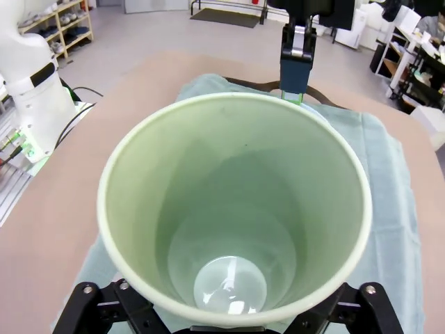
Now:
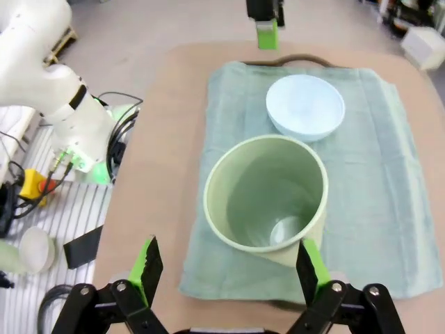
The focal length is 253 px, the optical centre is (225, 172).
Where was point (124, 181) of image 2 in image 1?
[44, 177]
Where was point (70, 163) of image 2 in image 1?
[20, 146]
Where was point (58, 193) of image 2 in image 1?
[2, 174]
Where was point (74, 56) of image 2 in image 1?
[83, 55]
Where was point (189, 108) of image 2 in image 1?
[145, 114]
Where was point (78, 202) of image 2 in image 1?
[15, 191]
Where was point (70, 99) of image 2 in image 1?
[33, 72]
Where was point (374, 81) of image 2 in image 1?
[378, 131]
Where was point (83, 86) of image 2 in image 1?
[51, 64]
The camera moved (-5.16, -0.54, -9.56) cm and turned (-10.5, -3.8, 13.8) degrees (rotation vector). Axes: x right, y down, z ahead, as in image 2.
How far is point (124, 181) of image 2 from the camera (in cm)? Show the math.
Match in image 1: (44, 177)
Lens distortion: too large to triangulate
Depth ≈ 37.5 cm
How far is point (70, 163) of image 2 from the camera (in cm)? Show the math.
Match in image 1: (20, 146)
Lens distortion: too large to triangulate
Depth ≈ 52.5 cm
